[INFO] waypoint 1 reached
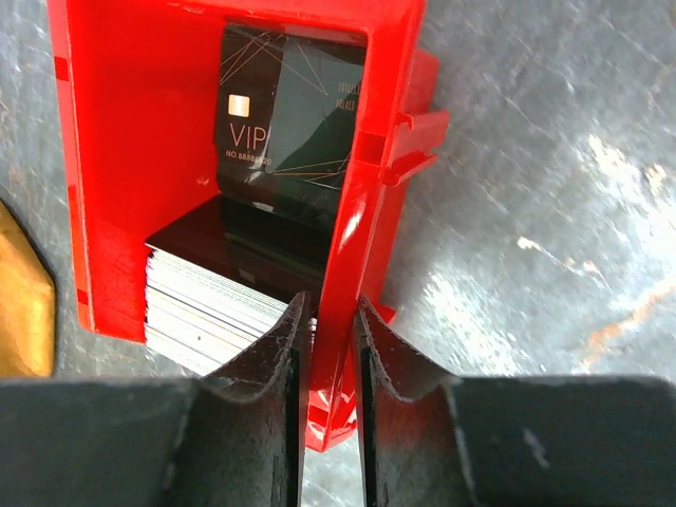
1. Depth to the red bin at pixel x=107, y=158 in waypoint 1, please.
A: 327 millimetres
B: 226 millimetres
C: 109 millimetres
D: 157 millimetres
D
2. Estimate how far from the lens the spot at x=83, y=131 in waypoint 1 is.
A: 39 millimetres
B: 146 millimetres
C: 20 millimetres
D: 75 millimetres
B
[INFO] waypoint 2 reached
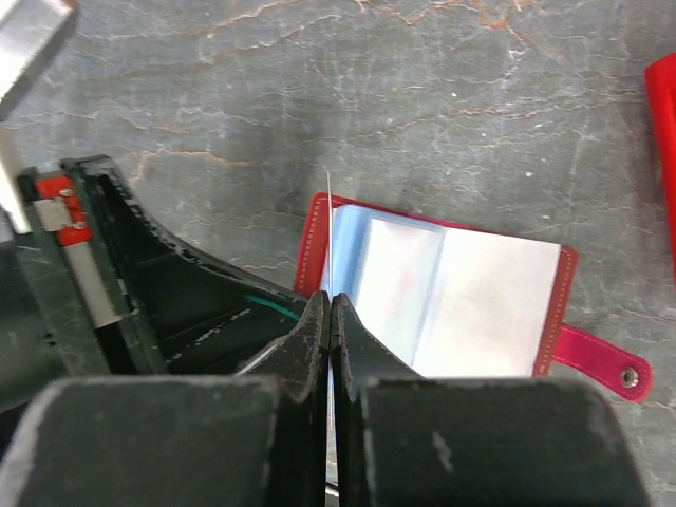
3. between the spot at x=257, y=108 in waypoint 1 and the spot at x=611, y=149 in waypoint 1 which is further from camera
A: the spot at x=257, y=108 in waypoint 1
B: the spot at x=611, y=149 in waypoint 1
A
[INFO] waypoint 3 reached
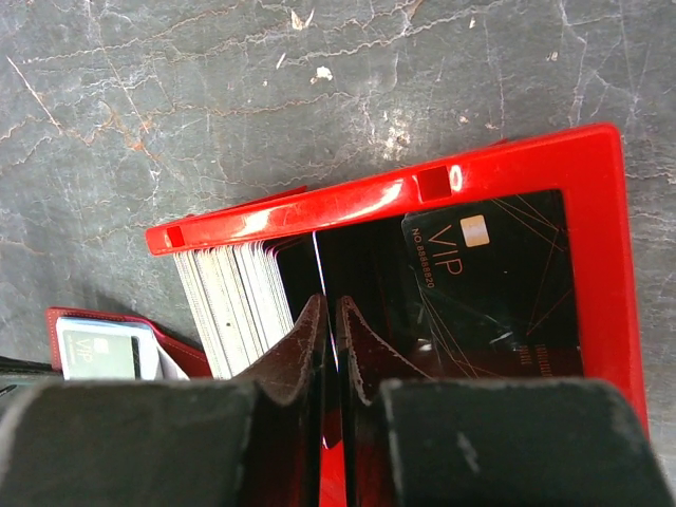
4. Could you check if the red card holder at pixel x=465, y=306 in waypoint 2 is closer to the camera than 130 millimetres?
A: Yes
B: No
B
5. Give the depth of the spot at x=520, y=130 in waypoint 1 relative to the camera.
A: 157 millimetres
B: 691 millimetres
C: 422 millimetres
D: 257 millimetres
A
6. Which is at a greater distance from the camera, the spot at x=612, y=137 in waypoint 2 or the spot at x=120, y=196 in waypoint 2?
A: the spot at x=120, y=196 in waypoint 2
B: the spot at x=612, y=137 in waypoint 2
B
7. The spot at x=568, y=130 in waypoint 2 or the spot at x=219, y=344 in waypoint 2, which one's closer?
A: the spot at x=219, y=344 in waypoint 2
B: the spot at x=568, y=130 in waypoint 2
A
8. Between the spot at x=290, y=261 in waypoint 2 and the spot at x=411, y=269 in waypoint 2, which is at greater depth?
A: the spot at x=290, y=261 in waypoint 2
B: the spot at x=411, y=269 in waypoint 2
A
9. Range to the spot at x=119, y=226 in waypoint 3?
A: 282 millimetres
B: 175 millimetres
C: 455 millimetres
A
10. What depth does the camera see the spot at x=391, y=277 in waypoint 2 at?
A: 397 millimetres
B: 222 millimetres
B
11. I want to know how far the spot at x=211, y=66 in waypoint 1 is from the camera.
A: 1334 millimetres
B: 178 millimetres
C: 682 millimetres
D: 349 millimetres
B
